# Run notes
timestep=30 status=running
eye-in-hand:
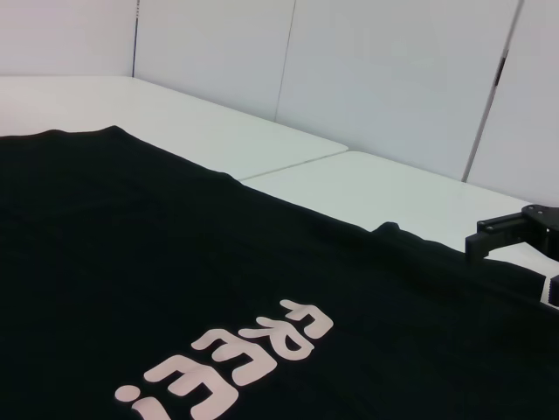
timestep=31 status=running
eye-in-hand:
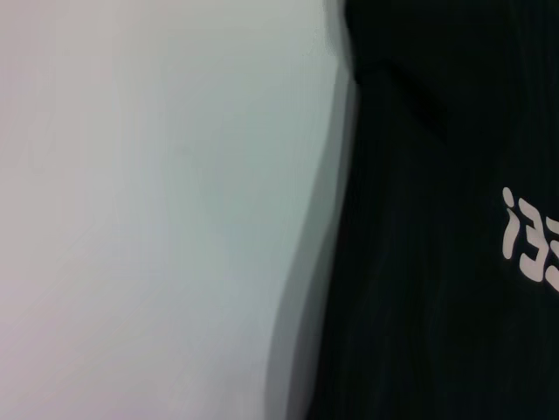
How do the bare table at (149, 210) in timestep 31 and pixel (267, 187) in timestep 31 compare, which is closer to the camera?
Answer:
the bare table at (149, 210) in timestep 31
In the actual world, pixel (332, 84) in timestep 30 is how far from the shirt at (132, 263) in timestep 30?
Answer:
55.7 cm
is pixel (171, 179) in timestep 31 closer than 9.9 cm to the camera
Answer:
no
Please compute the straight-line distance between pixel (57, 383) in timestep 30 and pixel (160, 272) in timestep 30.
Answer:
13.3 cm
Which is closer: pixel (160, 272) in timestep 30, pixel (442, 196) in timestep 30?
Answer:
pixel (160, 272) in timestep 30
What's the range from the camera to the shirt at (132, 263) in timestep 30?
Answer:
41.0 cm
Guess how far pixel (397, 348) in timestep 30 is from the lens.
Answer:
36.3 cm
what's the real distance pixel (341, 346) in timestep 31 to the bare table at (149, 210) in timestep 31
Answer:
9.5 cm
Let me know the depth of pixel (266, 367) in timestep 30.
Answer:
32.2 cm
